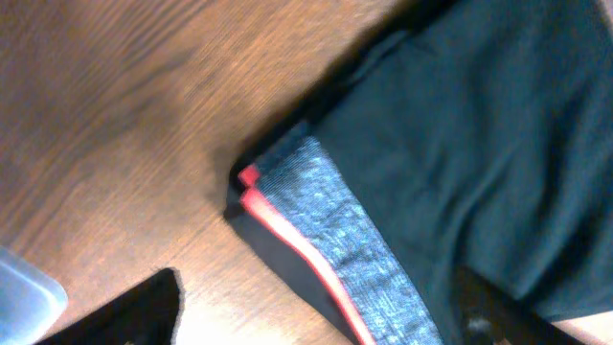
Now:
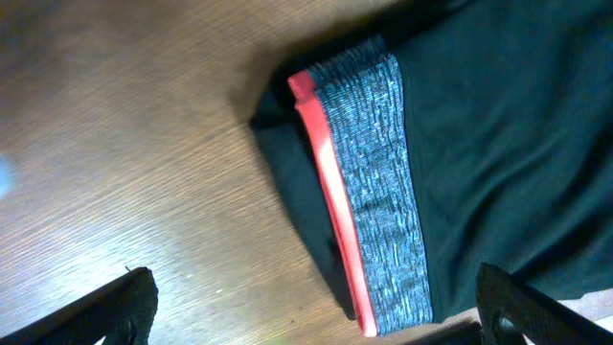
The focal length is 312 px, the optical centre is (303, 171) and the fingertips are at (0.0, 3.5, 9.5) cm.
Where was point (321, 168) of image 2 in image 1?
[287, 241]
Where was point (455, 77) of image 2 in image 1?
[380, 133]
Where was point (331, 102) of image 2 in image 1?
[269, 190]
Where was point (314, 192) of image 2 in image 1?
[296, 259]
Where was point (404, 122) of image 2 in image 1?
[347, 184]
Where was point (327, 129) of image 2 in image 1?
[275, 211]
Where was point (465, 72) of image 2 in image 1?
[387, 126]
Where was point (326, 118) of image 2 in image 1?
[270, 203]
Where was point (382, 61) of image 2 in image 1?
[303, 145]
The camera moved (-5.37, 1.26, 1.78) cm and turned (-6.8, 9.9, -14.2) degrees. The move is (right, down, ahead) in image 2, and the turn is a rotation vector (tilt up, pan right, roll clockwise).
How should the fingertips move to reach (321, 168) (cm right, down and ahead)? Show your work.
Same point in image 1: (287, 241)
Lens distortion: small
With the camera's turn undone = (287, 241) rotated by (6.8, -9.9, 14.2) degrees = (221, 192)
Parallax in x = 221 - 321 = -100 px
Pixels from centre = 221 - 303 = -82 px
Depth = (focal length * move right - pixels from centre * move ahead) / parallax = (312 * (-5.37) - (-82) * 1.78) / (-100) = (-1675.44 - (-145.96)) / (-100) = -1529.48 / (-100) = 15.3 cm
Right of the camera = (x - centre x) * depth / focal length = (321 - 303) * 15.3 / 312 = 0.9 cm
Down from the camera = (y - centre y) * depth / focal length = (168 - 171) * 15.3 / 312 = -0.1 cm
From the fingertips = (right, down, depth) - fingertips = (0.9, -0.1, 15.3) - (0.0, 3.5, 9.5) = (0.9, -3.6, 5.8) cm
If I closed now, would that point be between the fingertips? no
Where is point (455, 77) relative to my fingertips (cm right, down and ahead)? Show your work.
Same point in image 1: (380, 133)
Lens distortion: small
With the camera's turn undone = (380, 133) rotated by (6.8, -9.9, 14.2) degrees = (337, 110)
Parallax in x = 337 - 455 = -118 px
Pixels from centre = 337 - 303 = 34 px
Depth = (focal length * move right - pixels from centre * move ahead) / parallax = (312 * (-5.37) - 34 * 1.78) / (-118) = (-1675.44 - 60.52) / (-118) = -1735.96 / (-118) = 14.7 cm
Right of the camera = (x - centre x) * depth / focal length = (455 - 303) * 14.7 / 312 = 7.2 cm
Down from the camera = (y - centre y) * depth / focal length = (77 - 171) * 14.7 / 312 = -4.4 cm
From the fingertips = (right, down, depth) - fingertips = (7.2, -4.4, 14.7) - (0.0, 3.5, 9.5) = (7.2, -7.9, 5.2) cm
If I closed now, would that point be between the fingertips? no
